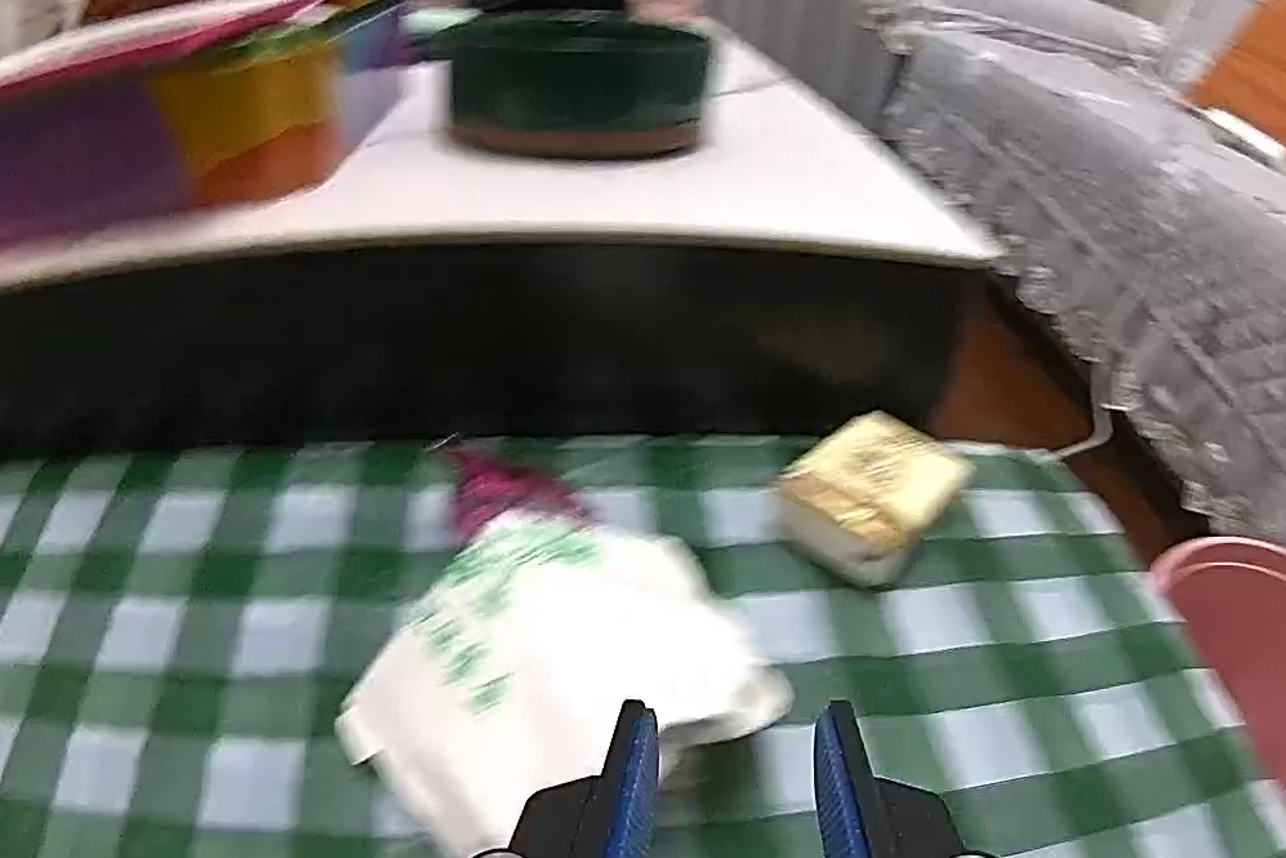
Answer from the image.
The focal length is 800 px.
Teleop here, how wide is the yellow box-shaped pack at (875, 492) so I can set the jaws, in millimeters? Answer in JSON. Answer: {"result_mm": 57}
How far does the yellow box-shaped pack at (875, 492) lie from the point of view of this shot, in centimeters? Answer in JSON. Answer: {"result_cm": 29.8}
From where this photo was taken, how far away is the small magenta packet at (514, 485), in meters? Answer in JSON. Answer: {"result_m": 0.264}
